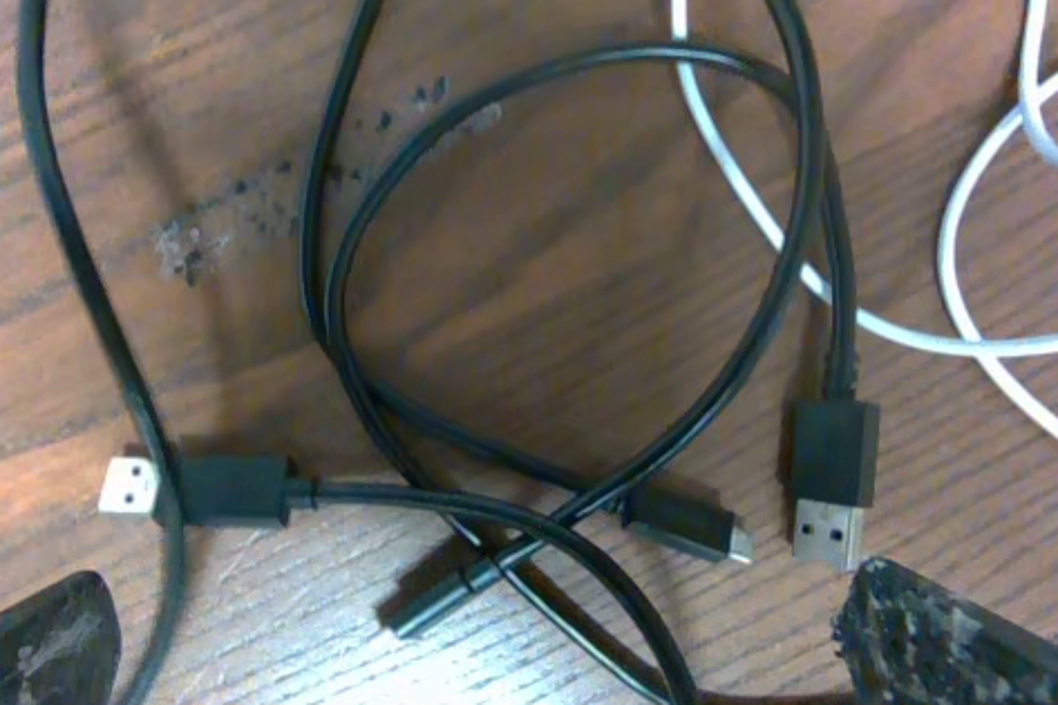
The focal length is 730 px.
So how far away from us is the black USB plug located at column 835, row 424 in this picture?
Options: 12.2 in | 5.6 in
5.6 in
